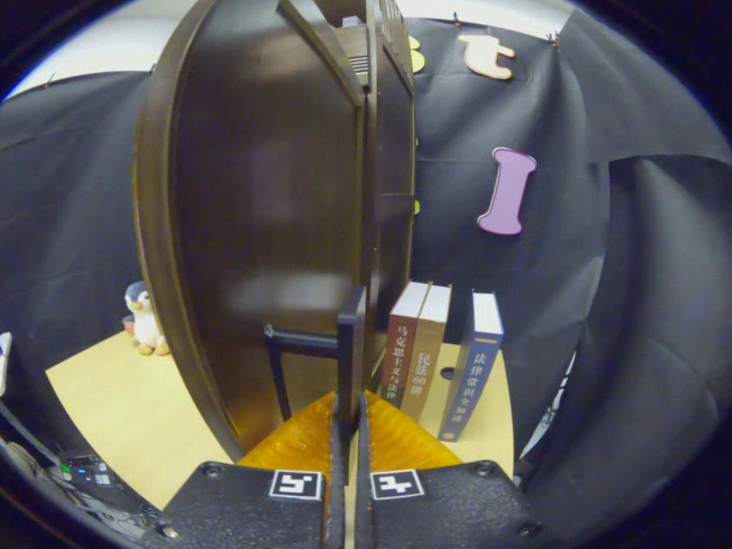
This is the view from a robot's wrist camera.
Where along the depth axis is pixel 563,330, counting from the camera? 76.5cm
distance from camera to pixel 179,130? 7.0cm
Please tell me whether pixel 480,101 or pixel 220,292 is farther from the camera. pixel 480,101
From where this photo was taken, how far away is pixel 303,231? 19.3cm
